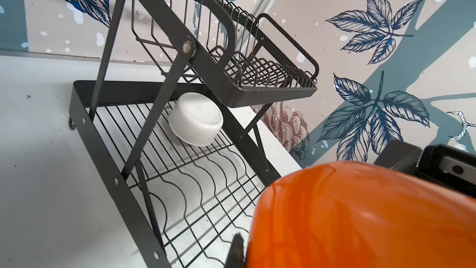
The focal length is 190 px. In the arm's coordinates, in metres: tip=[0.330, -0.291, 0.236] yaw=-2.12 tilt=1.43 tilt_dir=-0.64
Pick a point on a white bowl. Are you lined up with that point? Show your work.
White bowl: pixel (196, 119)
Going straight down, the gripper lands: below the image
Gap right in the image ≈ -0.017 m
Gap up in the image ≈ 0.267 m
Image right, in the arm's axes = (cos(yaw), sin(yaw)) = (cos(-2.12), sin(-2.12)) = (-0.522, -0.853)
Image up, in the arm's axes = (-sin(yaw), cos(yaw)) = (0.853, -0.522)
Move = gap right × image right + gap up × image up = -0.017 × (-0.522, -0.853) + 0.267 × (0.853, -0.522) = (0.237, -0.125) m
New position = tip + move = (0.330, -0.291) + (0.237, -0.125) = (0.567, -0.416) m
Distance to move = √(0.237² + (-0.125)²) = 0.268 m
Lined up (within 0.02 m)? 0.268 ≥ 0.02, so no
